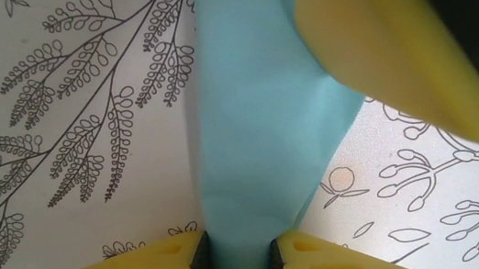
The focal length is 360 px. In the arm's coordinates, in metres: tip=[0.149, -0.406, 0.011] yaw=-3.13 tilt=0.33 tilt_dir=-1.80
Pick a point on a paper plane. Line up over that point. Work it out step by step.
Paper plane: at (250, 122)
Going straight down, the gripper lands at: (236, 244)
Gap right in the image ≈ 0.003 m
Gap up in the image ≈ 0.033 m
Image right, in the arm's axes = (cos(yaw), sin(yaw)) = (cos(-3.13), sin(-3.13)) = (-1.000, -0.012)
Image up, in the arm's axes = (-sin(yaw), cos(yaw)) = (0.012, -1.000)
Move = gap right * image right + gap up * image up = 0.003 * (-1.000, -0.012) + 0.033 * (0.012, -1.000) = (-0.003, -0.033) m
New position = tip + move = (0.149, -0.406) + (-0.003, -0.033) = (0.146, -0.439) m
Length of the move = sqrt((-0.003)^2 + (-0.033)^2) = 0.033 m
Lined up already (within 0.02 m)? 0.033 >= 0.02, so no
